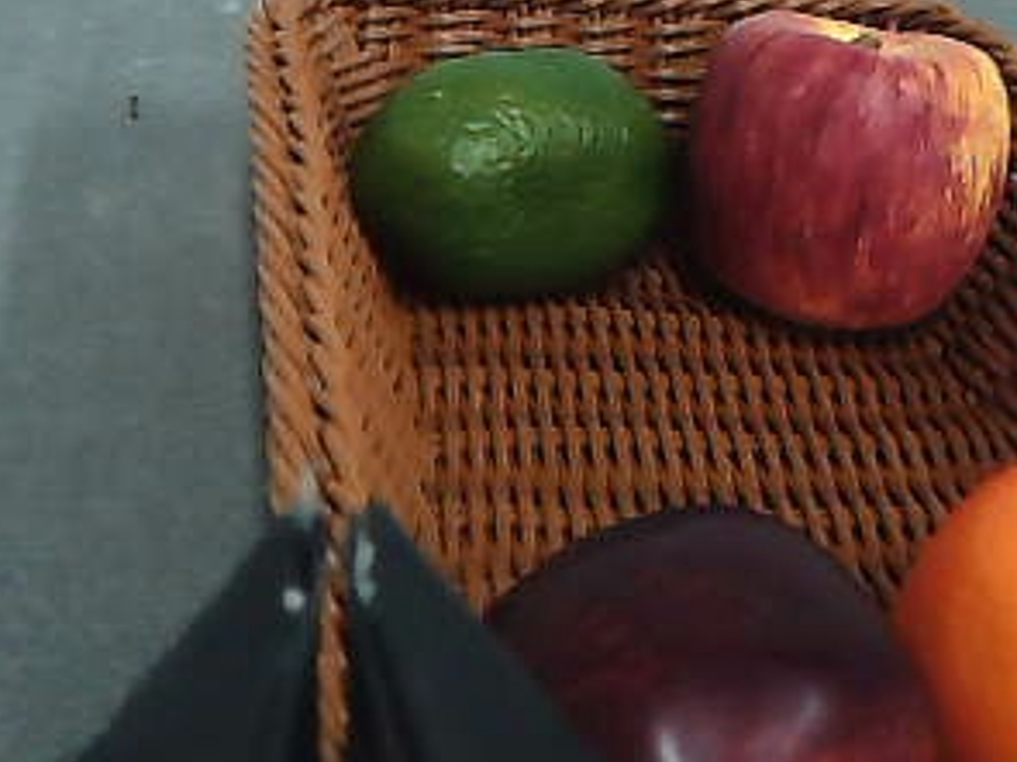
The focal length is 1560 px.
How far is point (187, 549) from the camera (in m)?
0.311
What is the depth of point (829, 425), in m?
0.343
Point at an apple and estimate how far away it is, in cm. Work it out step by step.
Pixel: (842, 139)
Opposite edges: (690, 149), (999, 200)
Span in pixels = sqrt((999 - 690)**2 + (200 - 149)**2) = 313 px
Real span ~ 6.7 cm
Depth = focal length * real span / span in pixels = 1560 * 6.7 / 313 = 33.4 cm
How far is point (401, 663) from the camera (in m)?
0.098
